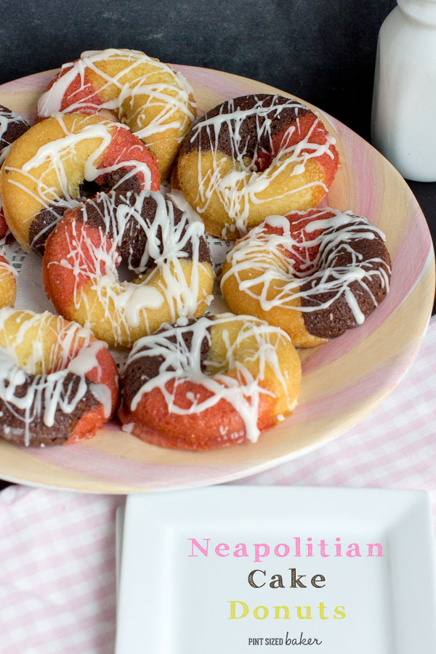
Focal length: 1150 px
the donut seen at x=209, y=383 depth (from camera) (inches): 19
point x=103, y=392 depth (from camera) (inches): 20
point x=249, y=221 depth estimate (inches): 23
point x=68, y=3 depth from viewpoint (inches): 25
distance camera to point x=309, y=189 (inches): 22
point x=249, y=221 distance from the donut seen at x=209, y=383 (inches): 5
spatial distance point x=309, y=189 to point x=103, y=392 (inches): 6
